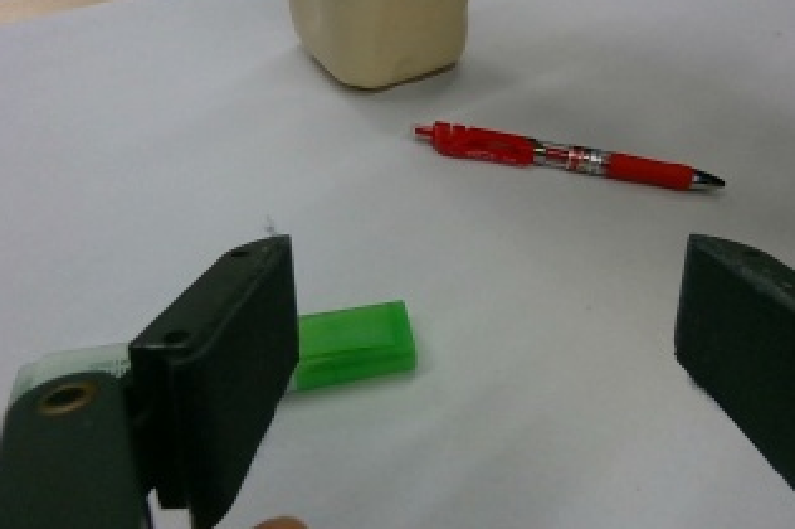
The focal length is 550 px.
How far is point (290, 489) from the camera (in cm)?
15.7
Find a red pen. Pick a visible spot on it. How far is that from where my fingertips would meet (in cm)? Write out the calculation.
Where the fingertips would meet: pixel (491, 265), depth: about 11.4 cm
Red pen: pixel (461, 142), depth: about 26.2 cm
Ahead = object depth - fingertip depth = 26.2 - 11.4 = 14.8 cm
Right of the fingertips: about -0.2 cm
Down from the fingertips: about -4.9 cm
Straight-line distance = sqrt(ahead^2 + right^2 + down^2) = sqrt(14.8^2 + (-0.2)^2 + (-4.9)^2) = 15.6 cm
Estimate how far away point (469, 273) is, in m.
0.218
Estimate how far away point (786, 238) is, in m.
0.243
